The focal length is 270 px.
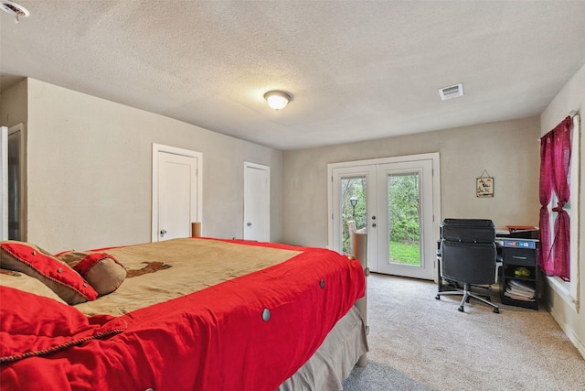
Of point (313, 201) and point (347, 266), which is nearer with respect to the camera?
point (347, 266)

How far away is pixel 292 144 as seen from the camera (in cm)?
520

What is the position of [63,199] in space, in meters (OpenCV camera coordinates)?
(-2.27, 0.04, 2.65)

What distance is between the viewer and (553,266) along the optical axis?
274 centimetres

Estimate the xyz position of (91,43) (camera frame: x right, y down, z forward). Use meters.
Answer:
(-1.47, -1.11, 1.95)

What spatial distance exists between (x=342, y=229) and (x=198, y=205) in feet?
8.77

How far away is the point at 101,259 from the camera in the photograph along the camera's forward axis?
1176 mm

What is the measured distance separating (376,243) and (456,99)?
262 cm

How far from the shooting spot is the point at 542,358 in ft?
7.00

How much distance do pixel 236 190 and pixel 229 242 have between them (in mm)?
2323

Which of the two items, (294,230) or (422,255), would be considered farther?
(294,230)

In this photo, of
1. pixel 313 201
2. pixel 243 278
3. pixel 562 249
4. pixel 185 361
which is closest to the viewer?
pixel 185 361

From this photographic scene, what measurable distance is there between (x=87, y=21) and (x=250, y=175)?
3399mm

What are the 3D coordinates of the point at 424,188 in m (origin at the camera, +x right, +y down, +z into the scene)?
(2.14, -0.12, 4.34)

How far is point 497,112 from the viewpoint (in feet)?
11.2

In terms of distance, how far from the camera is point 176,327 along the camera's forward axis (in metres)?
0.84

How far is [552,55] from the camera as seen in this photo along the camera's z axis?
2.10 m

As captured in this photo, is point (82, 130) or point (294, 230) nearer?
point (82, 130)

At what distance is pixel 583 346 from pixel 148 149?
468cm

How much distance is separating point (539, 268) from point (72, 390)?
4.38m

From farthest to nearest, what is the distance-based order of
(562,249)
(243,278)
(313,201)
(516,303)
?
(313,201), (516,303), (562,249), (243,278)

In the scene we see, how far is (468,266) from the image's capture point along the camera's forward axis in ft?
9.91

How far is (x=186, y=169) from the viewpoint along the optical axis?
12.6 feet
